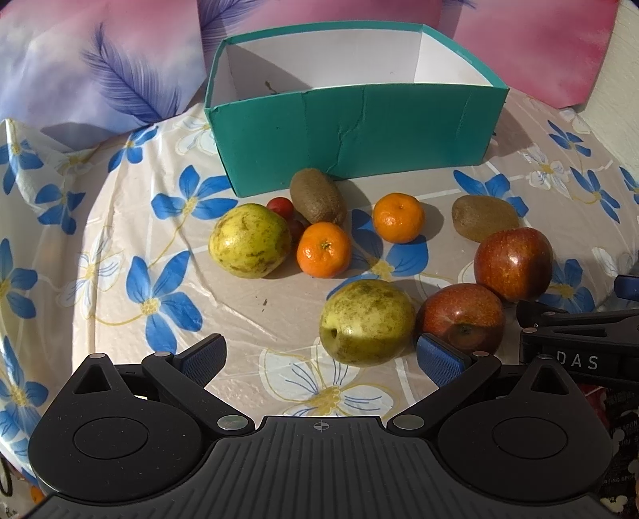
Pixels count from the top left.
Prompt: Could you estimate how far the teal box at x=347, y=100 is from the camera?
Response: 8.1 inches

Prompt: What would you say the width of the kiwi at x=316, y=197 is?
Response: 1.5 inches

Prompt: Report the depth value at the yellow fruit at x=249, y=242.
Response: 8.1 inches

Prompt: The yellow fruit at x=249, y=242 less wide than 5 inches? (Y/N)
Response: Y

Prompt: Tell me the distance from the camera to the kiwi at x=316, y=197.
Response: 9.5 inches

